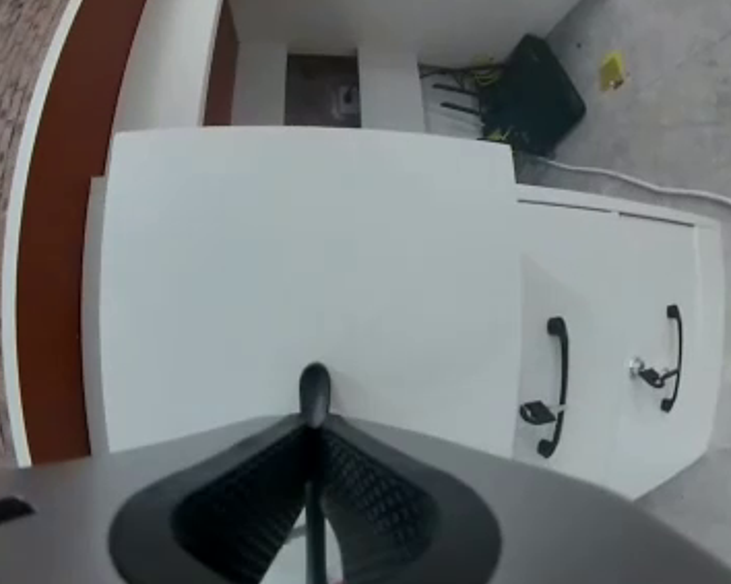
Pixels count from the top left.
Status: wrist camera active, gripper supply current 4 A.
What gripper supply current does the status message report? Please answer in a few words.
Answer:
4 A
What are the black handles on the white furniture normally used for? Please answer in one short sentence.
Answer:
They are normally used for pulling the furniture open.
What's the camera depth reading for the black drawer handle at pixel x=316, y=393 in inches?
Answer:
4.6 in
Give the depth of the surface at x=170, y=351 relative to the camera. Use inches.
Answer:
4.5 in
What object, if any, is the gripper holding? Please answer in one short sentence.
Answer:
The gripper is not holding any object.
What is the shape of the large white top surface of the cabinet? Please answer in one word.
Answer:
Rectangular
